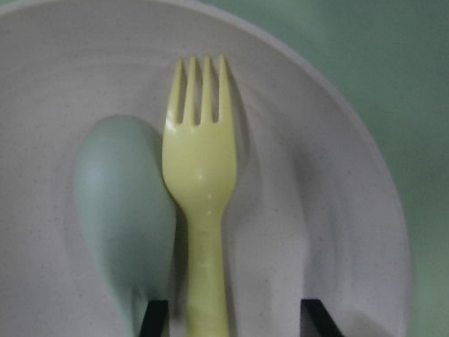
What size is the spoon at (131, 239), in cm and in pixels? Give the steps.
Real size ≈ 7.2 cm
Edge pixels: (107, 118), (146, 308)
Apparent size = √((146 - 107)² + (308 - 118)²) = 194 px
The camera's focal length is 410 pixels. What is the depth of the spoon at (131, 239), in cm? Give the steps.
Depth = focal length × real size / apparent size = 410 × 7.2 / 194 = 15.2 cm
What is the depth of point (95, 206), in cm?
14.6
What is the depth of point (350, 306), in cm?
15.8
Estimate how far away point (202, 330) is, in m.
0.151
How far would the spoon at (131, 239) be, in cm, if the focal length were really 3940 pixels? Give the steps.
Depth = focal length × real size / apparent size = 3940 × 7.2 / 194 = 146.2 cm
